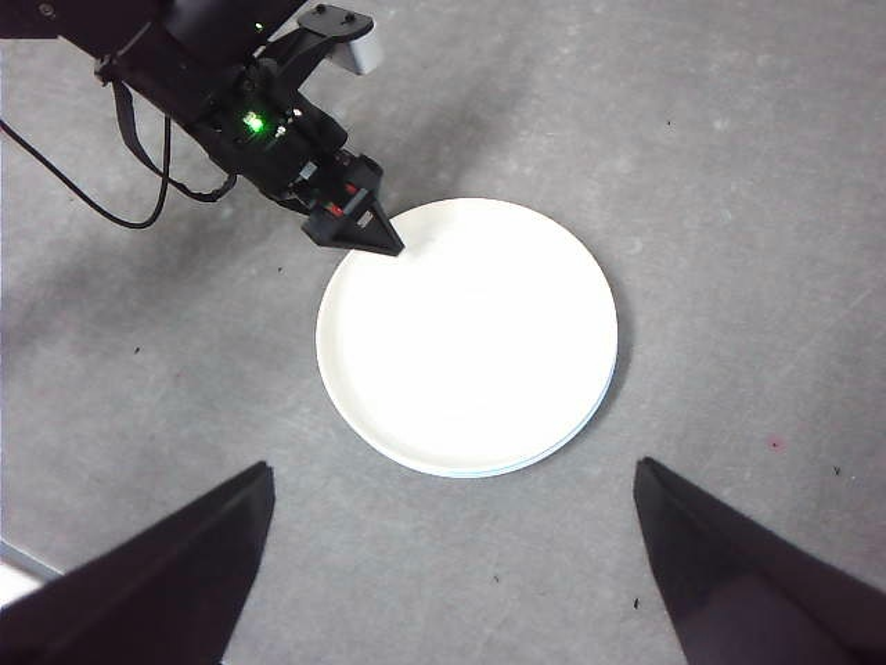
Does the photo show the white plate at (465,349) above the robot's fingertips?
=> yes
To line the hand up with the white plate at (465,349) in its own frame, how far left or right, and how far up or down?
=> right 0.3 inches, down 4.0 inches
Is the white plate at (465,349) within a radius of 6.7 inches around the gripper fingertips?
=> no
